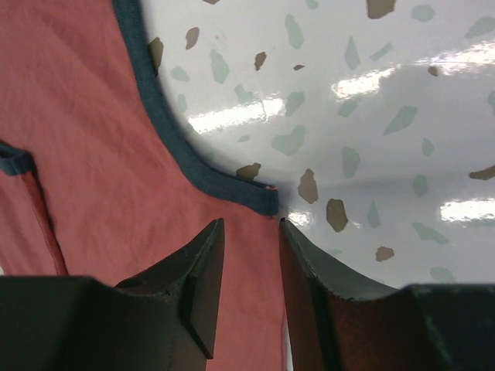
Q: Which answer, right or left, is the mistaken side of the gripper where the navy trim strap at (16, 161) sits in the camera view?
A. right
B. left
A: A. right
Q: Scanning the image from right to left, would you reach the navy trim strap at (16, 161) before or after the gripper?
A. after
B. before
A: A. after
